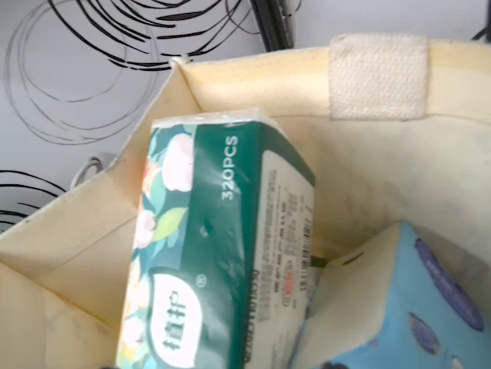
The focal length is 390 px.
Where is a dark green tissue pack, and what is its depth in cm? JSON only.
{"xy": [218, 267], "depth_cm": 13.6}
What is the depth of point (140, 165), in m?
0.173
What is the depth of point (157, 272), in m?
0.145
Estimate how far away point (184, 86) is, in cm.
19.4
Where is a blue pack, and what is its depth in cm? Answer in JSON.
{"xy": [427, 345], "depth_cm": 14.8}
